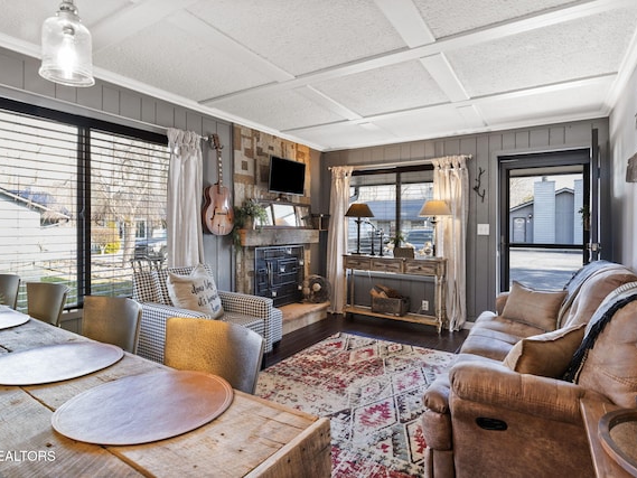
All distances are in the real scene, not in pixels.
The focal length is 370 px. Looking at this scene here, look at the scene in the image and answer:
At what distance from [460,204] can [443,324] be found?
149cm

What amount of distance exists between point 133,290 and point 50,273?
1.90 ft

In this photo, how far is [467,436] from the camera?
5.14 feet

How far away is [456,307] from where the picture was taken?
4.60 metres

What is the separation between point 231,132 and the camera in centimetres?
416

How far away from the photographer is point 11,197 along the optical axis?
99.4 inches

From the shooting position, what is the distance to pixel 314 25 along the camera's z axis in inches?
86.1

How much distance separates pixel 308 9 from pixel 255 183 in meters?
2.64

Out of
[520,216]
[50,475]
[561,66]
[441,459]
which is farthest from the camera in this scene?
[520,216]

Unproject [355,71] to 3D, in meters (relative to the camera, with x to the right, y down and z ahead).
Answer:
(0.28, -1.26, 2.82)

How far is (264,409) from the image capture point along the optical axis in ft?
3.32

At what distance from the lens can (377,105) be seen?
12.0 ft

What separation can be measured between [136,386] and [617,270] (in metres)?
2.57

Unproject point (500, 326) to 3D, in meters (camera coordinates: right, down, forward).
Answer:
(1.40, 0.67, 2.88)

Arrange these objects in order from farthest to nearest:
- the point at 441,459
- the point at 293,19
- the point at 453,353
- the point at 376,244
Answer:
the point at 376,244 > the point at 453,353 > the point at 293,19 > the point at 441,459

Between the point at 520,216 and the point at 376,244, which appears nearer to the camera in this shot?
the point at 520,216

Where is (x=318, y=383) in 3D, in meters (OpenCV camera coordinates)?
(0.00, 1.13, 2.92)

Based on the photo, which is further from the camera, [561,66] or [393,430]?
[561,66]

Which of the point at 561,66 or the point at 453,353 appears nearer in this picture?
the point at 561,66

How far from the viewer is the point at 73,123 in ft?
9.28

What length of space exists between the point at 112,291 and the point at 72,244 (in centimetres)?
50

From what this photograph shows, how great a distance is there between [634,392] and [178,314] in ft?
8.29

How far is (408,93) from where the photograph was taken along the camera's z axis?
10.9ft
